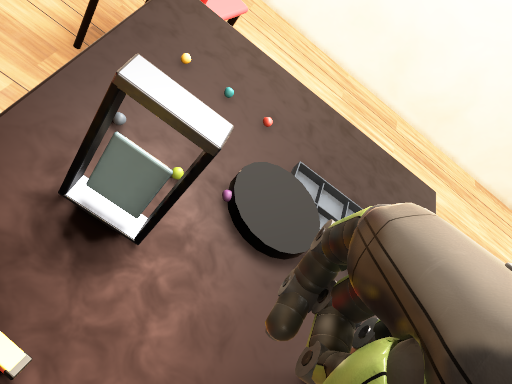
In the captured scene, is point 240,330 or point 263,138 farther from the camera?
point 263,138

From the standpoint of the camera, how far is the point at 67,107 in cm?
74.0

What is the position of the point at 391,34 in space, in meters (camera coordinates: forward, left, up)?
(2.844, -0.858, 0.997)

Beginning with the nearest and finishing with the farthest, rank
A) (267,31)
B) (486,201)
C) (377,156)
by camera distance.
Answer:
(377,156), (267,31), (486,201)

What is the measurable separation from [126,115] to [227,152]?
207 millimetres

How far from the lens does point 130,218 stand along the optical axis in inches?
27.14

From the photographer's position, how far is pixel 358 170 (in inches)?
44.56

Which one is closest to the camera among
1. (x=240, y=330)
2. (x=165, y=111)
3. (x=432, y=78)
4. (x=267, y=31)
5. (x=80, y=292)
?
(x=165, y=111)

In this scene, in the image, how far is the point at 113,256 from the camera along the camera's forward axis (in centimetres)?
65.1

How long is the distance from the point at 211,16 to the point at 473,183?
110.17 inches

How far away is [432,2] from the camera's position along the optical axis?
2.657 metres

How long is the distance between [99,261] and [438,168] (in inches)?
114.06

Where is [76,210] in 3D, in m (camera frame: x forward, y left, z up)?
(0.656, 0.262, -0.027)

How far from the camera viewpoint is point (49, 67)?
5.593 feet

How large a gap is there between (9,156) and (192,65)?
1.504ft

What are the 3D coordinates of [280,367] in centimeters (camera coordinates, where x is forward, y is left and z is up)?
(71.0, -3.9, -27.7)

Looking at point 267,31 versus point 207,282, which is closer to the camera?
point 207,282

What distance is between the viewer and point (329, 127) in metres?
1.161

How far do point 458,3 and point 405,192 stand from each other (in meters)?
1.956

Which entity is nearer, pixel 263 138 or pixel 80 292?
pixel 80 292

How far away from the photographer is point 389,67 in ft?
9.800

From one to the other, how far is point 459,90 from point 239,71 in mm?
2365

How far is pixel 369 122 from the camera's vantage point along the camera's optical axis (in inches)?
114.07
